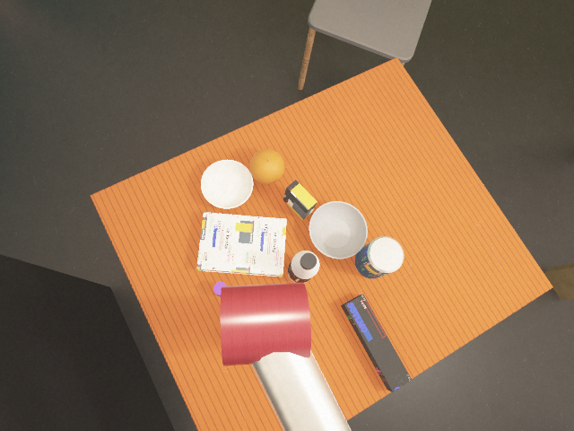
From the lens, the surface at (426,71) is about 214.2 centimetres away.
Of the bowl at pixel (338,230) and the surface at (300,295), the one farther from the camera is the bowl at pixel (338,230).
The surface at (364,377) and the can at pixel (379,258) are 25.6 centimetres apart.
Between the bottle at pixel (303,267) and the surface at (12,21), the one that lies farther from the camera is the surface at (12,21).
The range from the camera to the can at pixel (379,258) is 80.8 centimetres.
